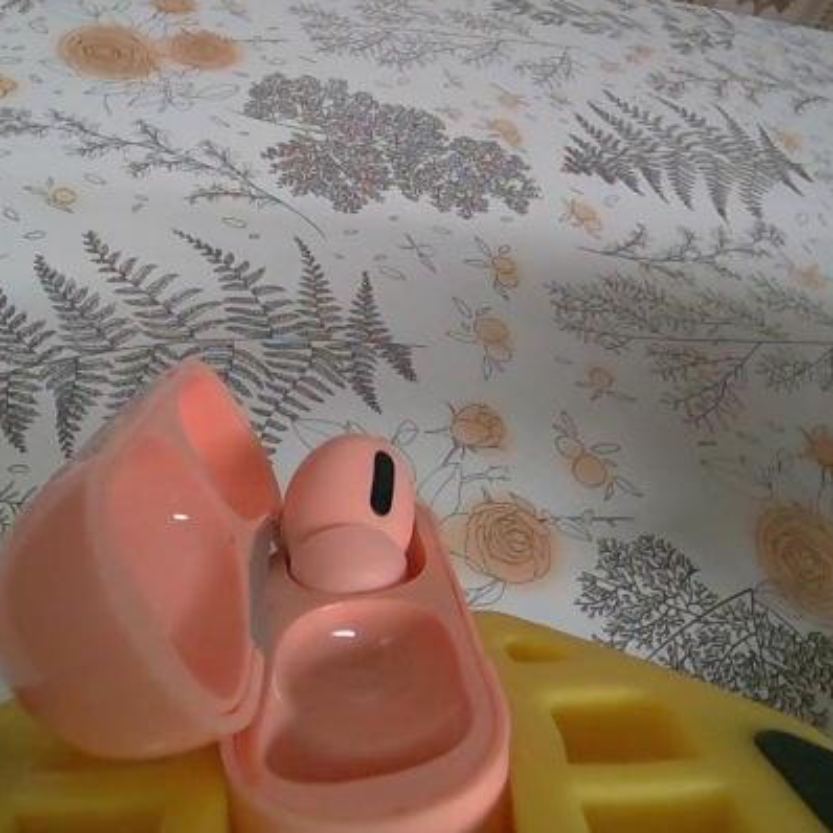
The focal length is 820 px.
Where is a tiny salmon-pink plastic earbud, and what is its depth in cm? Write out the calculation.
Location: (346, 520)
Edges: (281, 514), (413, 514)
Apparent size = 413 - 281 = 132 px
Physical size ≈ 1.5 cm
Depth = focal length × physical size / apparent size = 820 × 1.5 / 132 = 9.3 cm
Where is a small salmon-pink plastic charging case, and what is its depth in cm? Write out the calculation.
Location: (151, 624)
Edges: (39, 492), (505, 792)
Apparent size = √((505 - 39)² + (792 - 492)²) = 554 px
Physical size ≈ 4.1 cm
Depth = focal length × physical size / apparent size = 820 × 4.1 / 554 = 6.1 cm
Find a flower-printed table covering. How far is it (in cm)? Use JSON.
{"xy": [664, 273], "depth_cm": 34.3}
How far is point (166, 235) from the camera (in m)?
0.28
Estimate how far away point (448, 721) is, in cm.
6.7
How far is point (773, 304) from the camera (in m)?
0.35
